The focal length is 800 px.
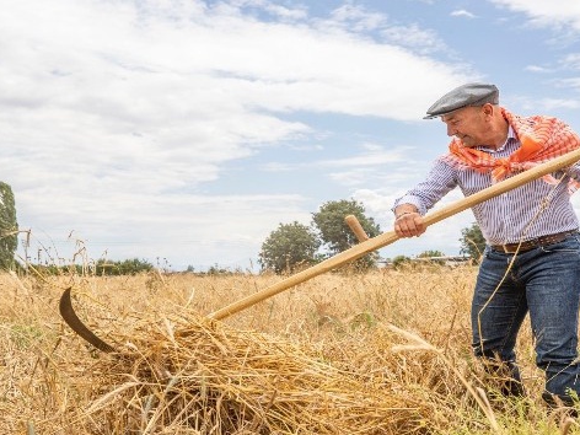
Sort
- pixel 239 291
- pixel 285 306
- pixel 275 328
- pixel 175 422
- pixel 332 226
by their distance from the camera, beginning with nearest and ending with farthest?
pixel 175 422
pixel 275 328
pixel 285 306
pixel 239 291
pixel 332 226

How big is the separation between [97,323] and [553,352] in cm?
201

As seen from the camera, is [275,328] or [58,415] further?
[275,328]

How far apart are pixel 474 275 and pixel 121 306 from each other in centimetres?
527

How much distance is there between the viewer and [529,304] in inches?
148

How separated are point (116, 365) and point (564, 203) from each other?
2159mm

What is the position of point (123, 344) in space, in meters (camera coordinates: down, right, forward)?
(0.50, -0.65, 3.17)

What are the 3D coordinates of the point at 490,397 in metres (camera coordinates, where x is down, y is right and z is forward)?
(0.90, 1.01, 4.01)

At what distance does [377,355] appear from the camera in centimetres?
387

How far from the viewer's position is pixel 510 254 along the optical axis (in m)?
3.82

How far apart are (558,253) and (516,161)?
1.57 feet

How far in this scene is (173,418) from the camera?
304 cm

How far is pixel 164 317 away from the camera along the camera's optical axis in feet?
10.3

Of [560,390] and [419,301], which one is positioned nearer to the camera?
[560,390]

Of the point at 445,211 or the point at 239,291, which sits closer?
the point at 445,211

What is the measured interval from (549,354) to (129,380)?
188cm

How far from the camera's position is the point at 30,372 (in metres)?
3.72

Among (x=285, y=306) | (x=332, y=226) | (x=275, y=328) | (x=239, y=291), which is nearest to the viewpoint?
(x=275, y=328)

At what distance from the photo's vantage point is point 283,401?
308 centimetres

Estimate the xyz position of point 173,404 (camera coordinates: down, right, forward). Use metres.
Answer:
(0.72, -0.44, 3.09)

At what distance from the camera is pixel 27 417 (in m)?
3.09

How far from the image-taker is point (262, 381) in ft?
10.2

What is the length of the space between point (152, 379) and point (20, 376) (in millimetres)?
905
